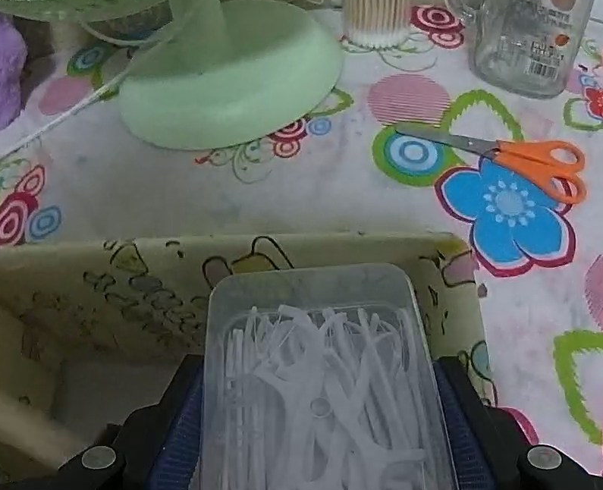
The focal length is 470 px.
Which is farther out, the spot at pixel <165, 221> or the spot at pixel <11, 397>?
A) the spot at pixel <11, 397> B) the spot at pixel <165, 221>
B) the spot at pixel <165, 221>

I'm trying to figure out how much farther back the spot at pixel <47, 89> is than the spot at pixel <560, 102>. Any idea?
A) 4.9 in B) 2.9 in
B) 2.9 in

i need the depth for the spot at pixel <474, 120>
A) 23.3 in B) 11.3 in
B) 11.3 in

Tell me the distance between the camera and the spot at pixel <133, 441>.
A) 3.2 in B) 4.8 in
A) 3.2 in

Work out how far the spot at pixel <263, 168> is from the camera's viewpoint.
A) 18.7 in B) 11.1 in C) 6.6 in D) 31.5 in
B) 11.1 in

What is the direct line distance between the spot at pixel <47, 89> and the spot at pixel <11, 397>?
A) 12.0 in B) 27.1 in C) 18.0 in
A) 12.0 in

